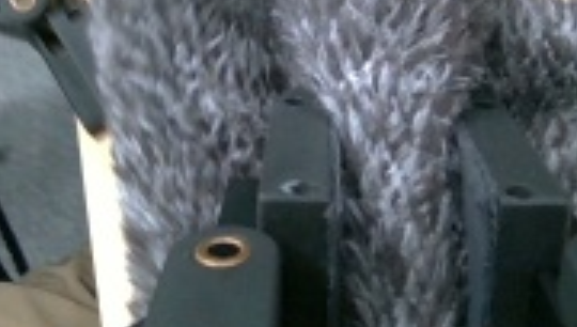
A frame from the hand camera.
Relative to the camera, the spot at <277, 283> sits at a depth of 7cm.
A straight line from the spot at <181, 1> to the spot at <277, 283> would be 4cm long.
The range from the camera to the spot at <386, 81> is 8cm.
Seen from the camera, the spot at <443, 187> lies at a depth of 8cm.
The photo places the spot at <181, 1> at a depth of 9cm.
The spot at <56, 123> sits 143cm from the camera.
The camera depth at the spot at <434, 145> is 8cm.
